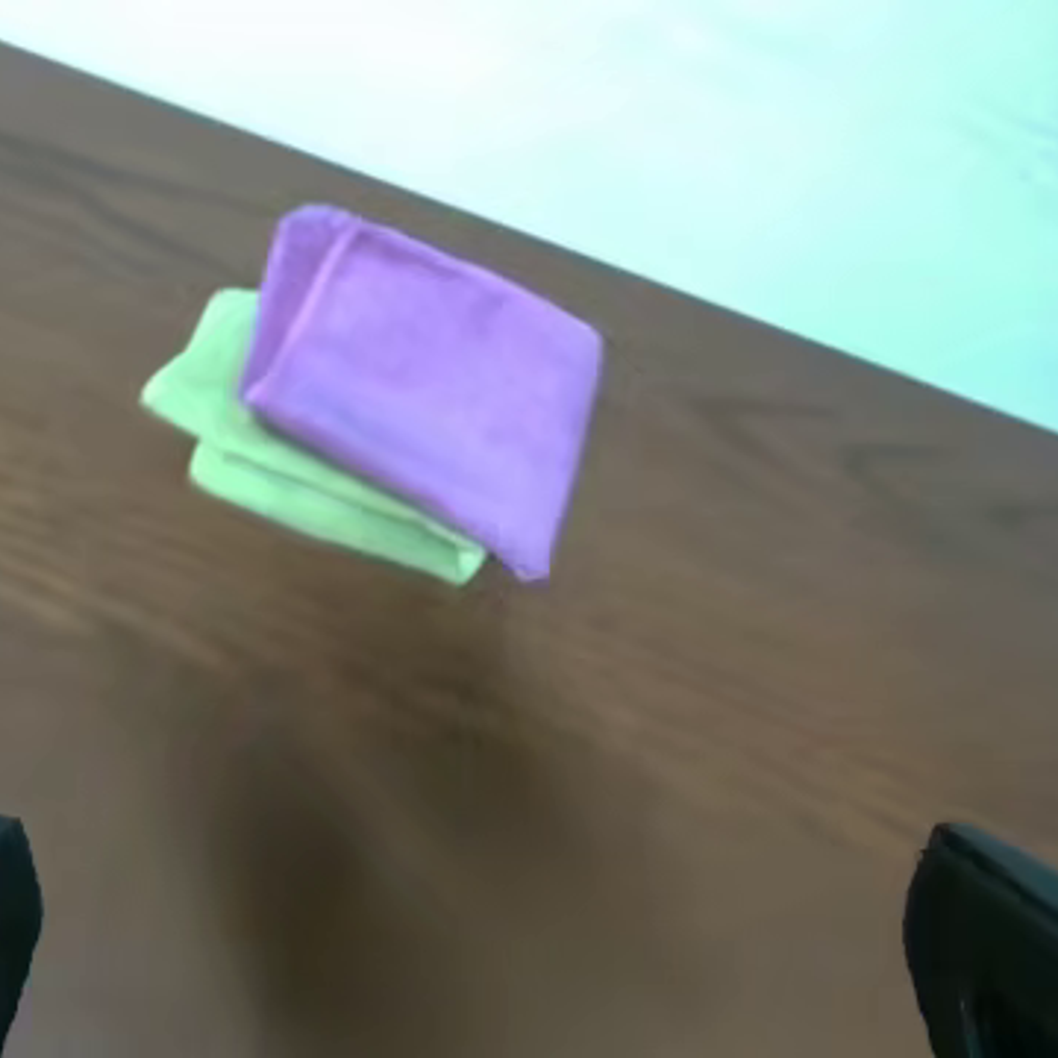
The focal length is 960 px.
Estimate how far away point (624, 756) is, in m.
0.41
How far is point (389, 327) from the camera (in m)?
0.40
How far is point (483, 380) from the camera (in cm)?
41.1
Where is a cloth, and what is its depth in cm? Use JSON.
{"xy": [418, 368], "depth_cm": 40.1}
